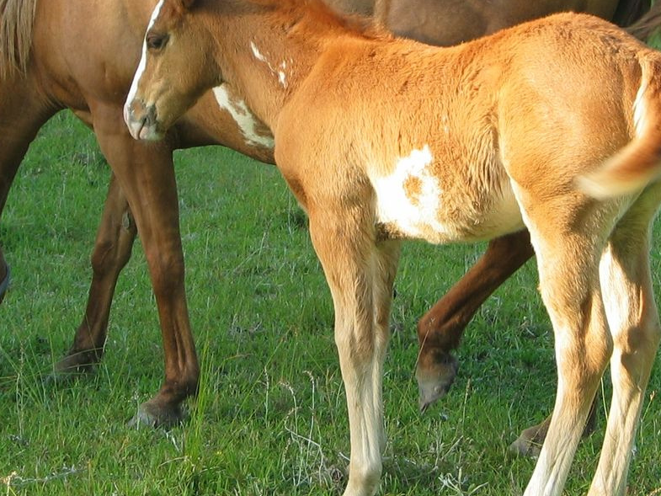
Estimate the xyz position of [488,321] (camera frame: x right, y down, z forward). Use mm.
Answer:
(727, 334, 5963)

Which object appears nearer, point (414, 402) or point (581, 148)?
point (581, 148)

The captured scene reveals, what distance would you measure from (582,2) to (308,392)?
6.08 ft

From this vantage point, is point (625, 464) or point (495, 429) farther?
point (495, 429)

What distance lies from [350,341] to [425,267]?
268 centimetres

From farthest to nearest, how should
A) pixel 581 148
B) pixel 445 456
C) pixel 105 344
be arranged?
pixel 105 344 → pixel 445 456 → pixel 581 148

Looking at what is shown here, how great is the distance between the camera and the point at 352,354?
404 cm

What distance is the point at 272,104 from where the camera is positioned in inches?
172

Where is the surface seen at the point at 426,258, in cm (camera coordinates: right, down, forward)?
(51, 5, 684)

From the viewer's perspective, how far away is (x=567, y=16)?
143 inches

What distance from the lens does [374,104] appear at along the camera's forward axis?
3904mm

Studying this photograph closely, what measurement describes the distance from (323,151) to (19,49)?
192 centimetres

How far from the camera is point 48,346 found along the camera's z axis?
19.1 feet

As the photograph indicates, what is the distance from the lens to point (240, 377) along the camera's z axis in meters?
5.35

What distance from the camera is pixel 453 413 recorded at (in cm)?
498

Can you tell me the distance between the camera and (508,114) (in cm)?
353

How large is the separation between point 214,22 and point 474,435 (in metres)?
1.76

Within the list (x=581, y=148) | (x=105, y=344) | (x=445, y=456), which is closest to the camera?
(x=581, y=148)

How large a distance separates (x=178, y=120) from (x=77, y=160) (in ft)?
11.9

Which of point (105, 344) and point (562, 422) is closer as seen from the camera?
point (562, 422)

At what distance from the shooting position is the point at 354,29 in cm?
424

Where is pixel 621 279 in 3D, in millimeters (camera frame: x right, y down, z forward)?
(863, 91, 3855)

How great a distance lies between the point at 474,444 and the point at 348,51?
1.51 metres
